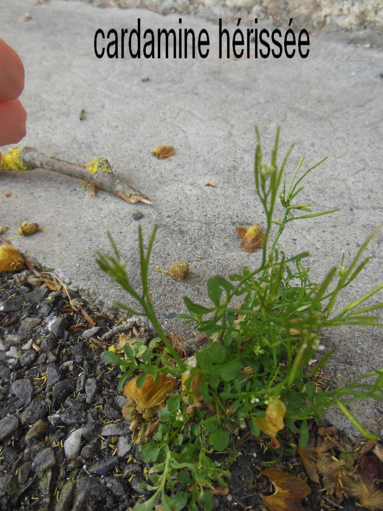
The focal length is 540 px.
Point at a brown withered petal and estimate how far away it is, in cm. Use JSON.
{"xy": [150, 390], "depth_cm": 16.7}
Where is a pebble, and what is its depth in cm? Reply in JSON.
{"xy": [73, 443], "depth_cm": 16.8}
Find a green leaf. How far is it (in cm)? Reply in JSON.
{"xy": [195, 307], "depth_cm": 14.2}
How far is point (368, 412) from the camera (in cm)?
17.6
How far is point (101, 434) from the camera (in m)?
0.170
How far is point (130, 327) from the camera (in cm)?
19.7
